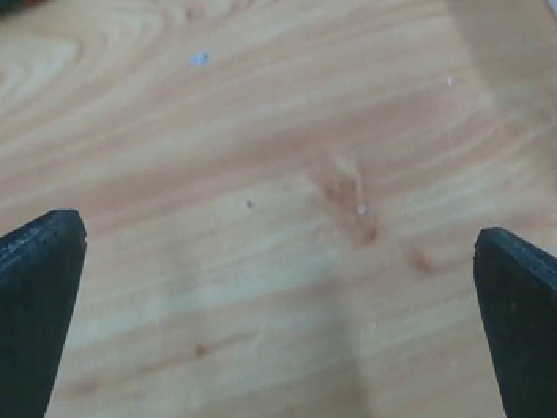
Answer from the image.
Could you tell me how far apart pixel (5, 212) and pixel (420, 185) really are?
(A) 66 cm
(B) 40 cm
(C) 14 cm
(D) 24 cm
(C)
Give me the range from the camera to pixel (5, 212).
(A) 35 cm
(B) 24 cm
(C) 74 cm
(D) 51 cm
(B)
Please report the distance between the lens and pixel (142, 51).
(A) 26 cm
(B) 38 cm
(A)
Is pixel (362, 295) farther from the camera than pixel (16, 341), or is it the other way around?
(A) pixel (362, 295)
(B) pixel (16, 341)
(A)
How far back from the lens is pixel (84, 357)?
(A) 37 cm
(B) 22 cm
(B)
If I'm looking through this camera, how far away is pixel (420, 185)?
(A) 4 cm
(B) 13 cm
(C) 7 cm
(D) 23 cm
(D)
